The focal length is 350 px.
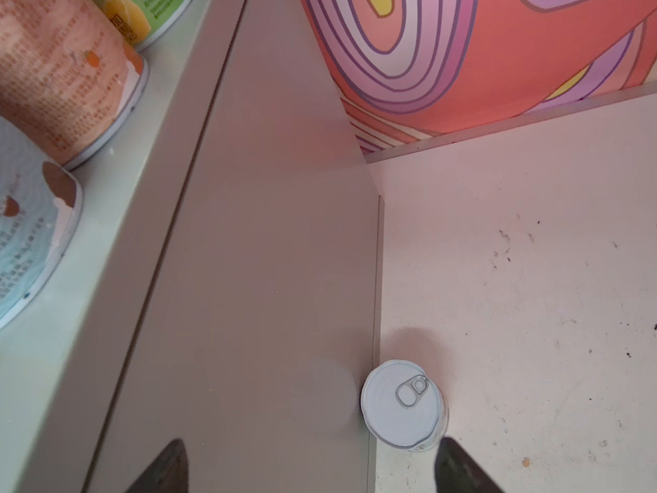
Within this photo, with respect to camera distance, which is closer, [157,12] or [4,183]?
[4,183]

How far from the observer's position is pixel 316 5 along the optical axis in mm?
434

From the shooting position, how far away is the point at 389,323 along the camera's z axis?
1.423 ft

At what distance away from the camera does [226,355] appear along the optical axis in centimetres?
16.3

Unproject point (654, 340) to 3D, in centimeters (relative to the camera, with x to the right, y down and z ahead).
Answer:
(29.6, 8.1, 33.6)

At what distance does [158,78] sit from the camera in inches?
6.38

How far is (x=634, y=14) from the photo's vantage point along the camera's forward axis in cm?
41.9

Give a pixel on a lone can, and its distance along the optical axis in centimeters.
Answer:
(403, 404), 32.8 centimeters

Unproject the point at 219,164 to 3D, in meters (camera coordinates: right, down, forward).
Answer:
(-0.056, -0.038, 0.172)

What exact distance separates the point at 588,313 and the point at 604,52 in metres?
0.305

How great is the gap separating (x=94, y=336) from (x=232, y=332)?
0.229ft

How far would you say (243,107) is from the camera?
19.7 cm

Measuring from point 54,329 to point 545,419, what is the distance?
0.393 metres

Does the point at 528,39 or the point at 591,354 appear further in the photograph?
the point at 528,39

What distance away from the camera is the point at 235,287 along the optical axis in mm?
174

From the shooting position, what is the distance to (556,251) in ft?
1.323

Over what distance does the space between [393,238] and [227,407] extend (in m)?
0.365

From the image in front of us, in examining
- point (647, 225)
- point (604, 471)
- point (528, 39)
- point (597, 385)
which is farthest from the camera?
point (528, 39)
